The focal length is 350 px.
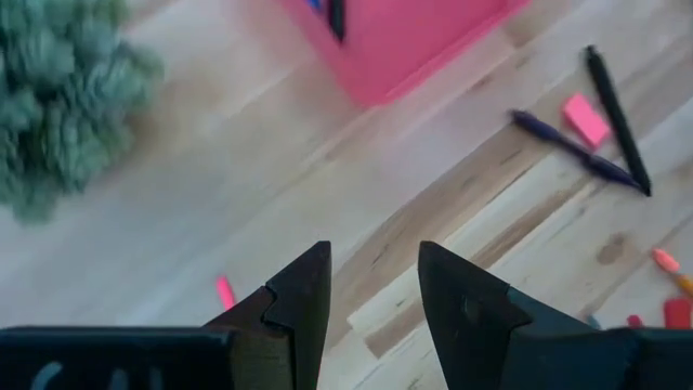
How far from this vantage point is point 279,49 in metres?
0.266

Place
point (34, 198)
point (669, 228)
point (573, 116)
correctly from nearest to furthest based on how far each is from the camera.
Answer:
point (34, 198) → point (573, 116) → point (669, 228)

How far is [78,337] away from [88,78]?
0.164m

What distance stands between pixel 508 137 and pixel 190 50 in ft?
0.861

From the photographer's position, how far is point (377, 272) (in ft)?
0.933

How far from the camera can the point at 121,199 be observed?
0.828 ft

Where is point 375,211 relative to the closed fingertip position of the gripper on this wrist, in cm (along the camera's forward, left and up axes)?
(17.3, -1.1, 0.8)

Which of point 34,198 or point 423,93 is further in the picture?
point 423,93

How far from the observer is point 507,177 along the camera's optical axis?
11.79 inches

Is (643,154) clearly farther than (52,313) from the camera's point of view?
Yes

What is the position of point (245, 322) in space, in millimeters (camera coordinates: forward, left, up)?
(60, 18, -21)

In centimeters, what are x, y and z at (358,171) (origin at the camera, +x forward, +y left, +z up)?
(27.9, -0.8, 2.1)

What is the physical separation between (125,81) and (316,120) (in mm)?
136

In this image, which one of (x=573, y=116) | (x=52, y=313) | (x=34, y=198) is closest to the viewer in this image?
(x=34, y=198)

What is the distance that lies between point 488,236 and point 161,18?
1.004 ft

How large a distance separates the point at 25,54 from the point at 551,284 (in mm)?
377

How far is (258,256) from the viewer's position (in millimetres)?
269

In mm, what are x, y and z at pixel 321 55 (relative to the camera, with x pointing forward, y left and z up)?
(271, 22, 110)

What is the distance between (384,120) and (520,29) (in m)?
0.144

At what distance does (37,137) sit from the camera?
0.154 metres

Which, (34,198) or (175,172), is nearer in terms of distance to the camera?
(34,198)

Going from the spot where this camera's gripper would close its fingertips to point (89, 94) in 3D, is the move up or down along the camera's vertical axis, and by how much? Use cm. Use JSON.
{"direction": "up", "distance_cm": 6.6}

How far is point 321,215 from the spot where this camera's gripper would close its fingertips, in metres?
0.169

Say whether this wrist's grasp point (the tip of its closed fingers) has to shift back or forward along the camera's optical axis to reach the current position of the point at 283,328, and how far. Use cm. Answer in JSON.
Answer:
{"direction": "back", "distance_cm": 5.1}

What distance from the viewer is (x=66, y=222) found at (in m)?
0.247

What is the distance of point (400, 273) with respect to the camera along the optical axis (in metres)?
0.287

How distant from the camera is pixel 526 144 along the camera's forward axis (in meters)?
0.301
